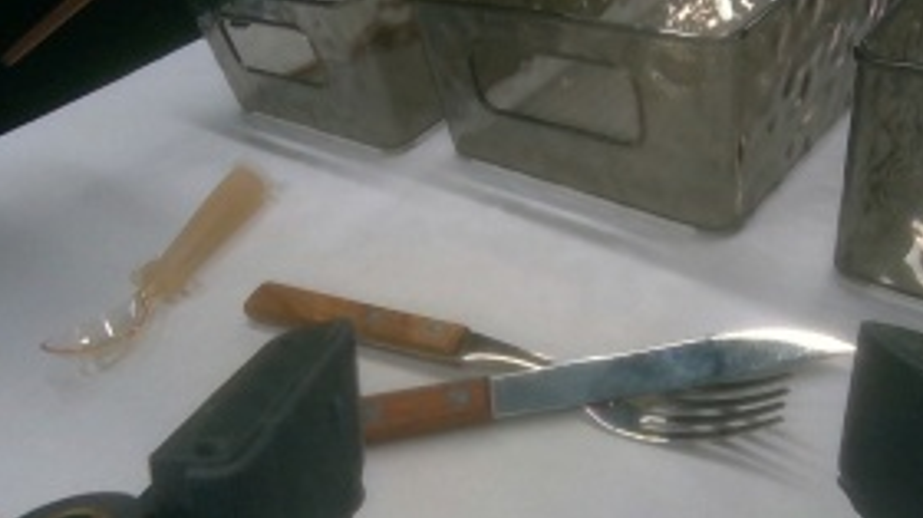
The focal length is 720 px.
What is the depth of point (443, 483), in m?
0.209
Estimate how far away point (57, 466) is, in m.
0.243
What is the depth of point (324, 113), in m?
0.373
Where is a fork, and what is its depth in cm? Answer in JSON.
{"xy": [710, 414], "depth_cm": 20.8}
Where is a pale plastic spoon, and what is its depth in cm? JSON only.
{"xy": [232, 202], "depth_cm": 33.3}
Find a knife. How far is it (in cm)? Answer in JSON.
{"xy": [743, 354], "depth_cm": 22.0}
